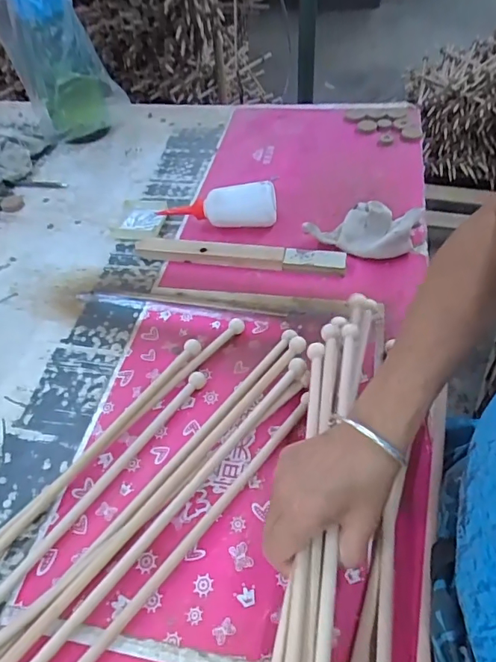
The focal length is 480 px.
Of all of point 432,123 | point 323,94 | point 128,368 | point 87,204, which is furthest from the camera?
point 323,94

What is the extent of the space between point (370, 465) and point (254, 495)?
0.141m

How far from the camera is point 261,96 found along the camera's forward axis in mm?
1811

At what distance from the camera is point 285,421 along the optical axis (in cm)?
48.0

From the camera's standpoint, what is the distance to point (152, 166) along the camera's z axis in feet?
2.737

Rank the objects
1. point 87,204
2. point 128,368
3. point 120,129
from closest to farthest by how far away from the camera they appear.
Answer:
point 128,368, point 87,204, point 120,129

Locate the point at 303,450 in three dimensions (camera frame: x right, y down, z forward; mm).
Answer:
(44, 94, 374)

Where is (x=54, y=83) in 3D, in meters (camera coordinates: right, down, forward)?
(-0.329, -0.423, 0.813)

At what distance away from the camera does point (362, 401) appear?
37.8 cm

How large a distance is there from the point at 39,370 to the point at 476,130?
1533mm

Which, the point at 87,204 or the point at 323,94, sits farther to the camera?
the point at 323,94

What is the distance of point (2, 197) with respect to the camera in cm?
80.7

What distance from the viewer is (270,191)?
0.667m

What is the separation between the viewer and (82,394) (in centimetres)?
53.6

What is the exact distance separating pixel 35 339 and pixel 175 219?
26.8 centimetres

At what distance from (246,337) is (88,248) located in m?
0.296

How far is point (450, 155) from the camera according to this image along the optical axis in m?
1.563

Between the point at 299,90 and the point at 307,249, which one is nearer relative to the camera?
the point at 307,249

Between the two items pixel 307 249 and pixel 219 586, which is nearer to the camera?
pixel 219 586

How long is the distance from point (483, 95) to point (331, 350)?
1.451m

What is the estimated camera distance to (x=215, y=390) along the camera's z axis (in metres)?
0.523

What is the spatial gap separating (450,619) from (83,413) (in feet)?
1.274

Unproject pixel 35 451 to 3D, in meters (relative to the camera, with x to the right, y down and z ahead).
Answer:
(-0.221, 0.125, 0.495)
